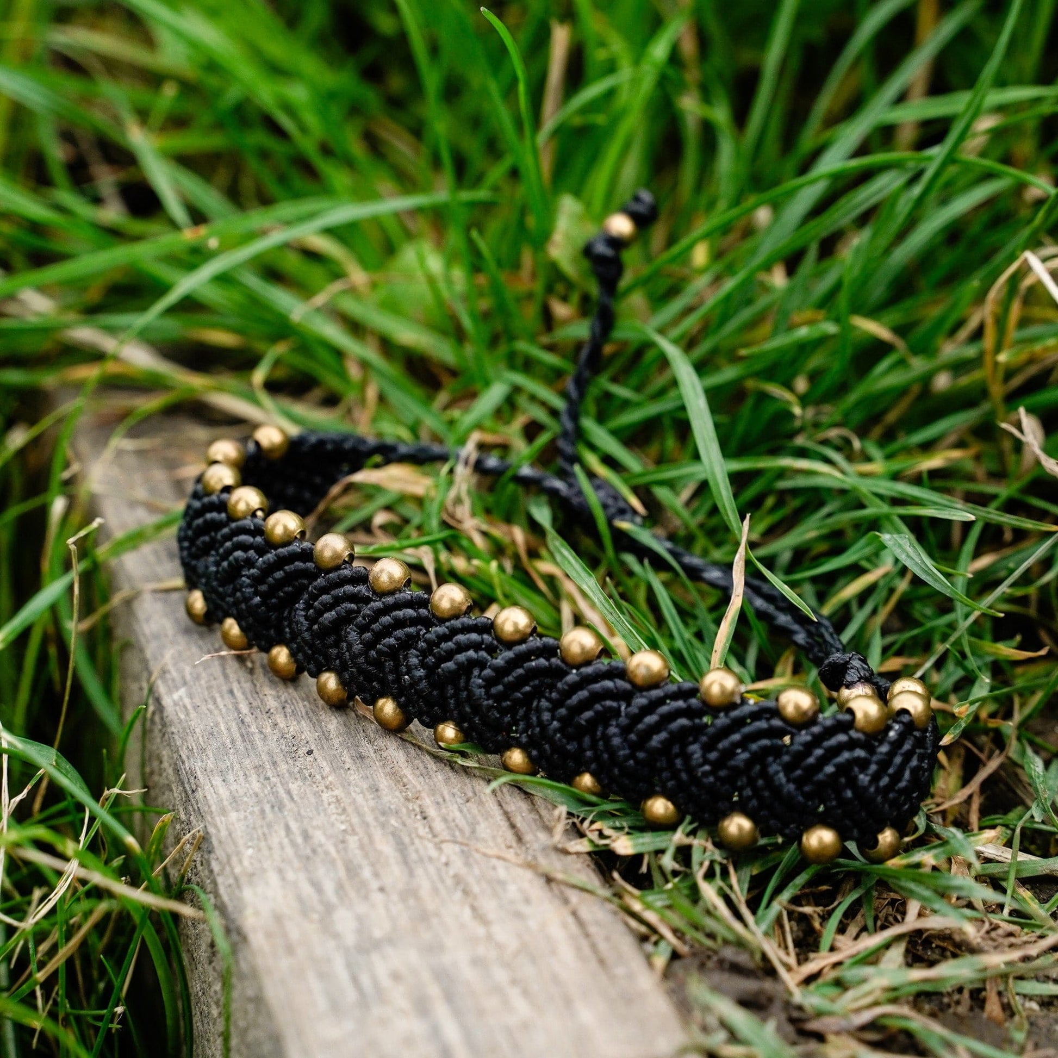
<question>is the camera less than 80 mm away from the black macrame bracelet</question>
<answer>No</answer>
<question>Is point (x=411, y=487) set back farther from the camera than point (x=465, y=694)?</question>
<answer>Yes</answer>
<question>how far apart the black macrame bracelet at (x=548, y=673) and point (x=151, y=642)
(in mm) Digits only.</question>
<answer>43</answer>
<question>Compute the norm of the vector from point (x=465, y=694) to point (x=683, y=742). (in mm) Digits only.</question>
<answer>20</answer>
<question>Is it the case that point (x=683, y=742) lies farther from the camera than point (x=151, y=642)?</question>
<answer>No</answer>
